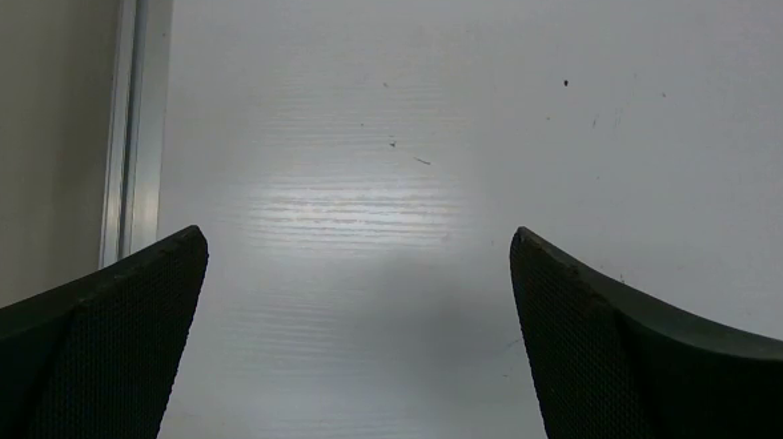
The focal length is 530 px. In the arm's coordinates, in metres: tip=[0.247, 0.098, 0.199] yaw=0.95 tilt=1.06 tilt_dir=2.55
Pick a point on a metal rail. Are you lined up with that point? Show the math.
Metal rail: pixel (137, 52)
Going straight down, the gripper lands at: (380, 254)
Offset right in the picture: about -0.173 m
Offset up in the picture: about 0.139 m
Picture right, in the arm's axes = (cos(yaw), sin(yaw)) = (cos(0.95), sin(0.95)) = (0.582, 0.813)
Picture up, in the arm's axes = (-sin(yaw), cos(yaw)) = (-0.813, 0.582)
Move = offset right * picture right + offset up * picture up = -0.173 * (0.582, 0.813) + 0.139 * (-0.813, 0.582) = (-0.214, -0.060) m
Target = tip + move = (0.247, 0.098) + (-0.214, -0.060) = (0.033, 0.038) m
Distance to move = sqrt((-0.214)^2 + (-0.060)^2) = 0.222 m
Lined up (within 0.02 m)? 0.222 >= 0.02, so no
